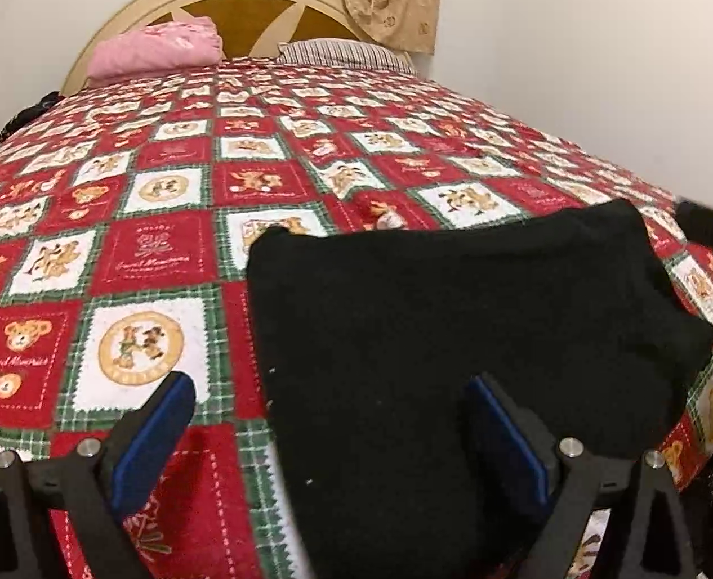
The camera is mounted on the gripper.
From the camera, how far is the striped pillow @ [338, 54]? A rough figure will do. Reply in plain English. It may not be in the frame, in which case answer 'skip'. Roughly 125 cm.
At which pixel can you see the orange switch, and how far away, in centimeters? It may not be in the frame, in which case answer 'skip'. skip
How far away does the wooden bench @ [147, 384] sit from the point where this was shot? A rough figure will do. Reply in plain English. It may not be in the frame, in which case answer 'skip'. skip
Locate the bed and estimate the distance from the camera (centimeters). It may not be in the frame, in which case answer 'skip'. [169, 209], 26 cm
